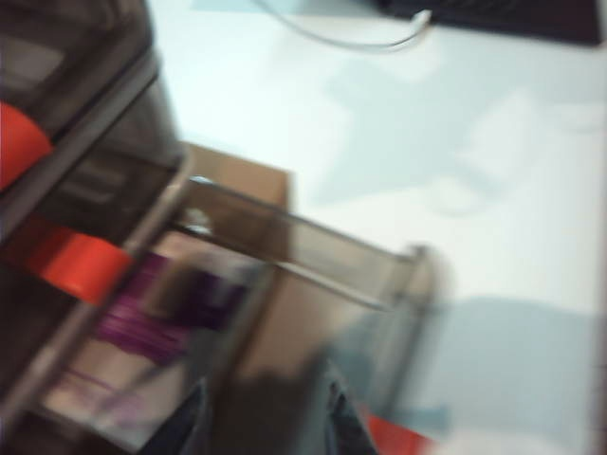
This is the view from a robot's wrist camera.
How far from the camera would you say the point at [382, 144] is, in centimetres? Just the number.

36.4

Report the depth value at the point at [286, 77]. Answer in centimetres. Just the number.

40.9

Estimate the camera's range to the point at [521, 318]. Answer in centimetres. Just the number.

28.5

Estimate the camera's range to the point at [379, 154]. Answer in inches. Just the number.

14.1

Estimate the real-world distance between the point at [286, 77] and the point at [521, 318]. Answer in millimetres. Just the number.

287

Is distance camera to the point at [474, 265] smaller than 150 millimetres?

No.

